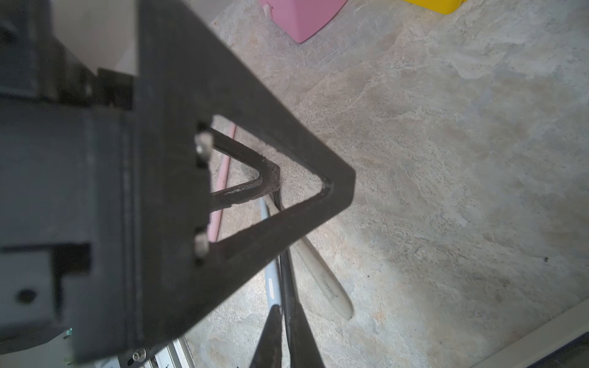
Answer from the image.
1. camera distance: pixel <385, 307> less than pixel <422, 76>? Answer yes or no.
Yes.
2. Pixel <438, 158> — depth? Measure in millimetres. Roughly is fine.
205 mm.
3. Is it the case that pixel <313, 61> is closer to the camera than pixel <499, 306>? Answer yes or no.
No.
